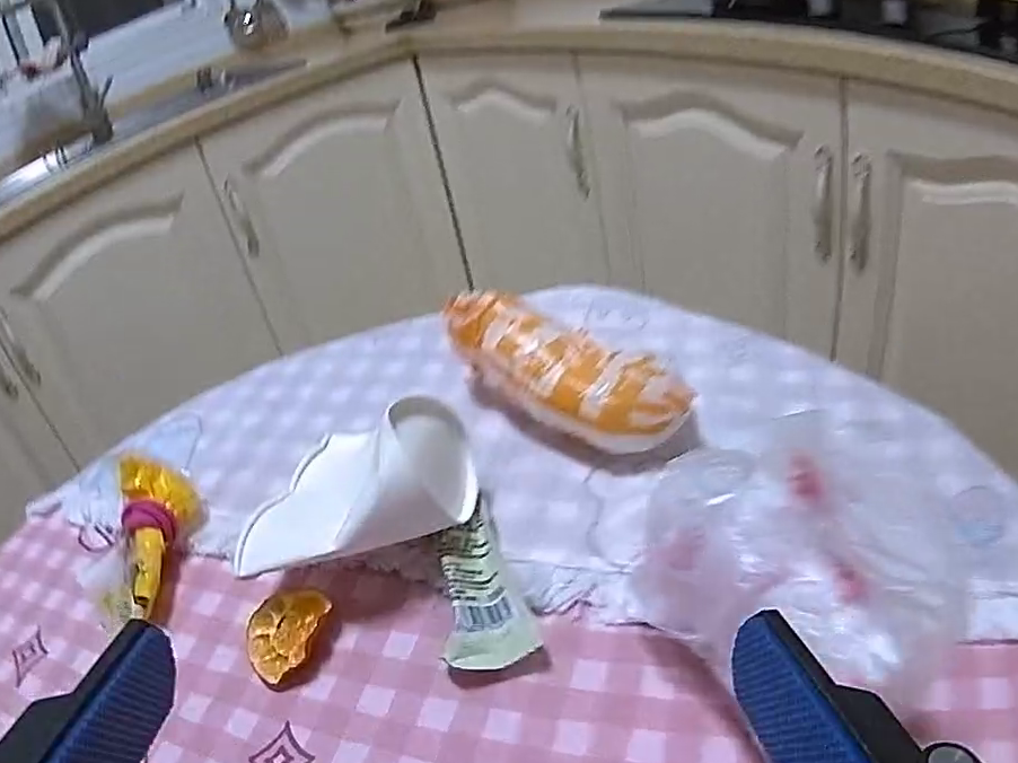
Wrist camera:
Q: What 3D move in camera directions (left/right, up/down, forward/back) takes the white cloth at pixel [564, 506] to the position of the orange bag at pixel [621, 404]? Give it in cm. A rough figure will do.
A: 2 to the right, then 4 up, then 1 back
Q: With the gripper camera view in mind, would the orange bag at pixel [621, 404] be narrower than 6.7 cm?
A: yes
